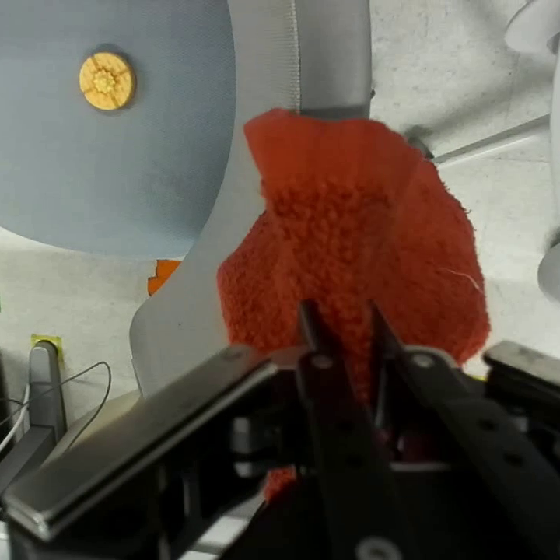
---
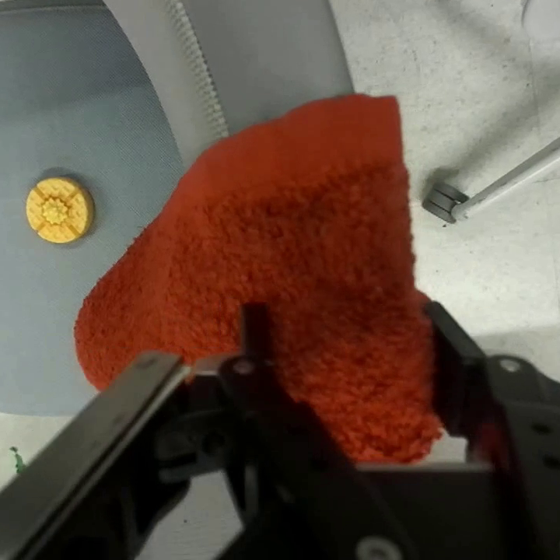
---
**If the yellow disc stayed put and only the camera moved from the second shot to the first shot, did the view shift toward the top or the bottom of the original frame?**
the bottom

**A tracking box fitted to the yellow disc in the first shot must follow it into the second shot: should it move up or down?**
down

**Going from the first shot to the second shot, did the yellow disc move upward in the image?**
no

